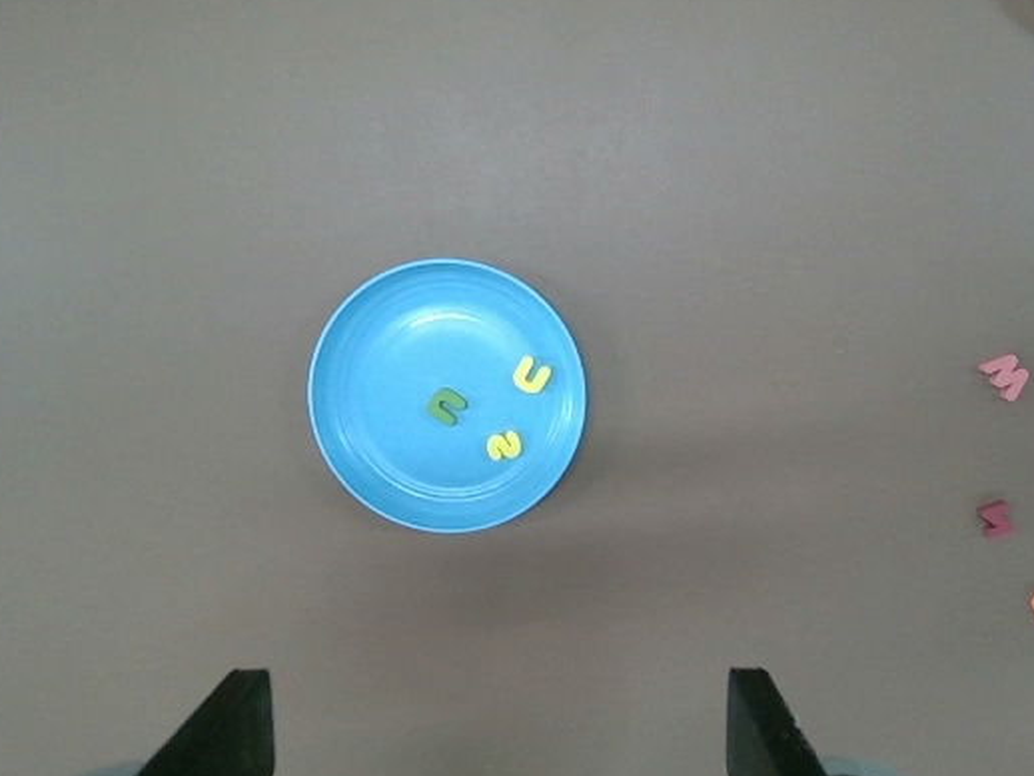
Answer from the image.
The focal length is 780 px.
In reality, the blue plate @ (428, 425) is 19.7 cm wide.
